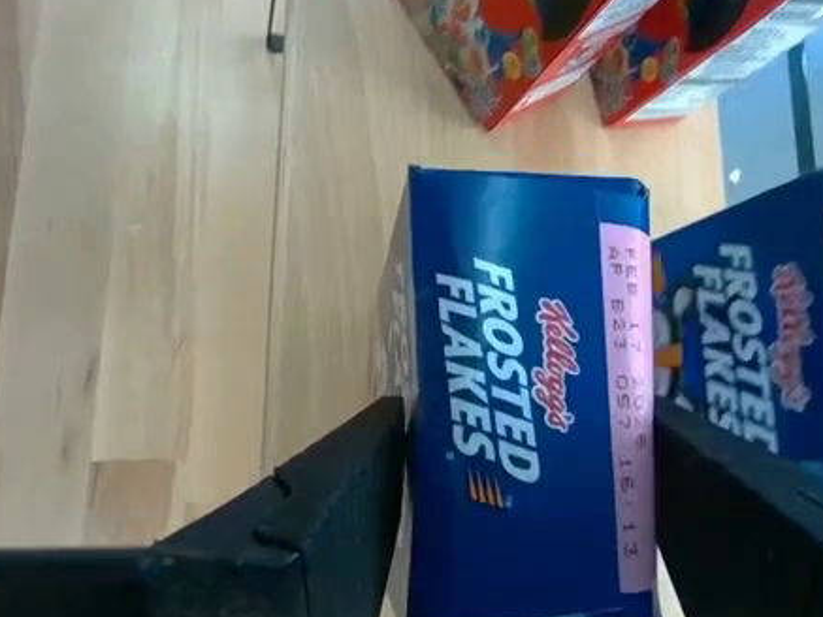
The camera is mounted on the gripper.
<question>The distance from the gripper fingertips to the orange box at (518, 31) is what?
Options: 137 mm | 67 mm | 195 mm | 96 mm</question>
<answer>137 mm</answer>
